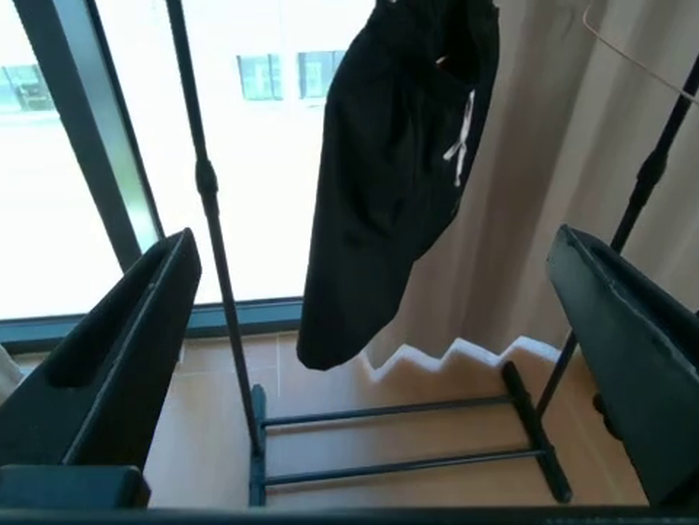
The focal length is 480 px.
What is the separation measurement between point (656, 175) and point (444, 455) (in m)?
0.849

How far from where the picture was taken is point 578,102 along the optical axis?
0.958 meters

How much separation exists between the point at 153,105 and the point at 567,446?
4.583ft

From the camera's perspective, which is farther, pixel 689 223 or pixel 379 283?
pixel 689 223

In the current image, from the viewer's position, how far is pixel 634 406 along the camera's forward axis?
0.116 metres

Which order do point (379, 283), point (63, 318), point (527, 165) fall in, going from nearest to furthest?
point (379, 283), point (527, 165), point (63, 318)

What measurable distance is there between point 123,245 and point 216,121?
0.399m

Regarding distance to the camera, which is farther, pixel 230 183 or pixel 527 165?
pixel 230 183

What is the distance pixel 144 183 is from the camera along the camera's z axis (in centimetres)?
128.9

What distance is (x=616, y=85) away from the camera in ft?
3.314

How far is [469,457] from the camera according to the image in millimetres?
1242

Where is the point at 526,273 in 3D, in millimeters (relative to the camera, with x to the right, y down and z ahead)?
(470, 28, 1268)

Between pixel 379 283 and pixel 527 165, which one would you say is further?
pixel 527 165

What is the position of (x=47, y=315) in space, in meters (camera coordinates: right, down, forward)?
(-1.027, 0.181, 1.586)

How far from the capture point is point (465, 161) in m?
0.808

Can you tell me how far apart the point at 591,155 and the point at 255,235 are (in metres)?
0.938

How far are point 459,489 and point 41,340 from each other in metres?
1.369

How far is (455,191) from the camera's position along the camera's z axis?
0.824 meters

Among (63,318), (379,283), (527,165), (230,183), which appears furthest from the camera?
(63,318)

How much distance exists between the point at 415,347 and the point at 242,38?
994mm

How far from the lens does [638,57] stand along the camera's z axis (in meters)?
0.969

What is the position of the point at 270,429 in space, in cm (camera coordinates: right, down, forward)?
(-22.4, 46.9, 133.0)

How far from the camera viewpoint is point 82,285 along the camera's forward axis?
1.507 m
